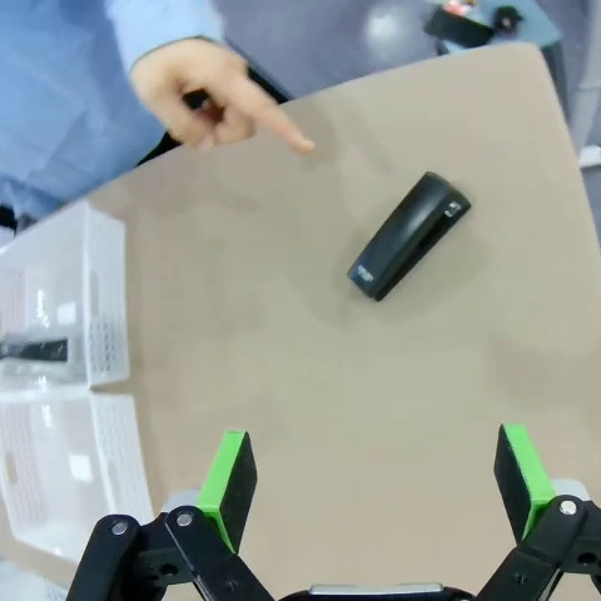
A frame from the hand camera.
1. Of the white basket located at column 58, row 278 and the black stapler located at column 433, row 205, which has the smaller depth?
The black stapler is the nearer one.
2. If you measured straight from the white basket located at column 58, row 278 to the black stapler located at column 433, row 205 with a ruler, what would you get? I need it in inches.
Just about 21.2 in.
